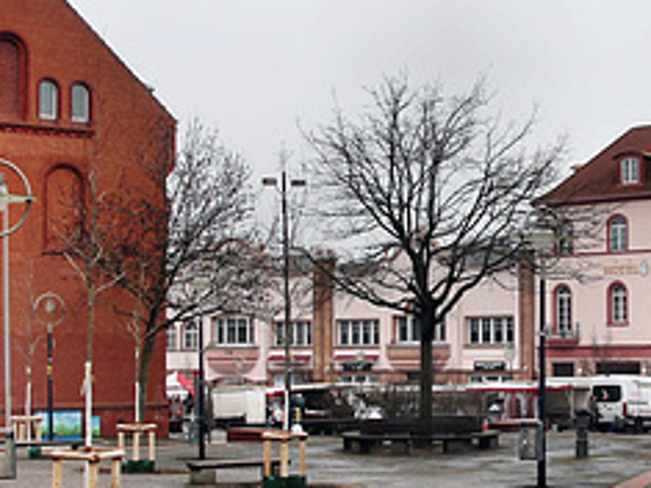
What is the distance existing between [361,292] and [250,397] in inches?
1006

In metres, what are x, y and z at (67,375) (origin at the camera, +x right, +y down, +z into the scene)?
(-8.79, 4.57, 50.61)

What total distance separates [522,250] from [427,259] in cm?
297

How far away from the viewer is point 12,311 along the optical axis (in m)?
48.9

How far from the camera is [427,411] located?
125 ft

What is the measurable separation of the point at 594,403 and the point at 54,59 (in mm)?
26110

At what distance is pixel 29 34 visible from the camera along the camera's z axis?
163ft

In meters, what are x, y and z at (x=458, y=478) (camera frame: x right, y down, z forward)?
(2.50, 4.43, 26.68)

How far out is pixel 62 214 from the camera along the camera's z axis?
49.7 m

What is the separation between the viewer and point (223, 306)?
45883 millimetres

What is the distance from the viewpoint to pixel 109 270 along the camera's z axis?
42.3 metres

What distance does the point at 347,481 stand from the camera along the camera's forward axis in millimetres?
25537

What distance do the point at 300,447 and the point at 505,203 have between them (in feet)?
66.4

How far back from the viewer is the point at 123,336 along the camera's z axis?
51.2 metres

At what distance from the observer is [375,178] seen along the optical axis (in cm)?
4265

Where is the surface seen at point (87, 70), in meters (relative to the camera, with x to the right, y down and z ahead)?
(-8.08, -5.93, 50.74)
